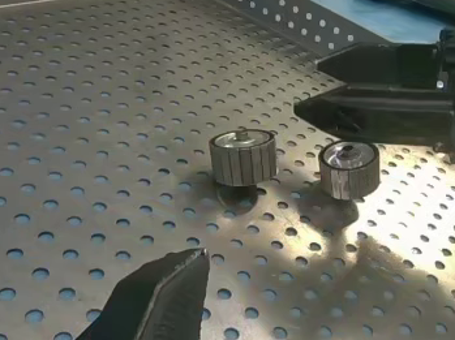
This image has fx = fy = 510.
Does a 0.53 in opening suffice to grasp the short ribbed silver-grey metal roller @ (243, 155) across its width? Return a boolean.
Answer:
False
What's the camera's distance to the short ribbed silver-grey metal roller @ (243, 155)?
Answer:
26.2 cm.
